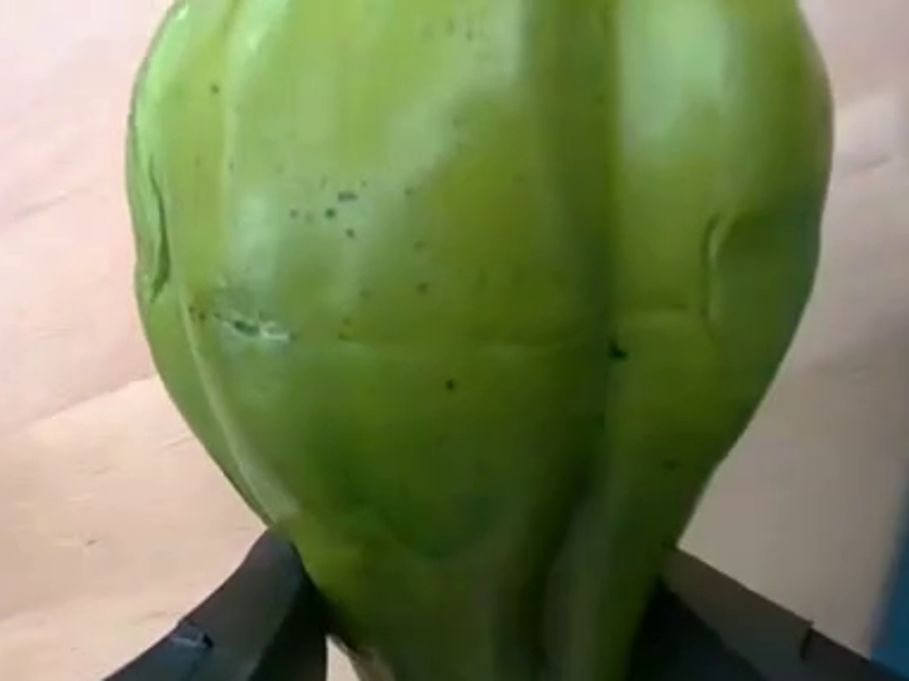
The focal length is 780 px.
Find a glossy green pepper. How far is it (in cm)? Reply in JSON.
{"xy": [479, 194], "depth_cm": 5.8}
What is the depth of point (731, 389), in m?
0.066
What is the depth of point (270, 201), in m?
0.062
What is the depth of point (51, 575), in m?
0.220
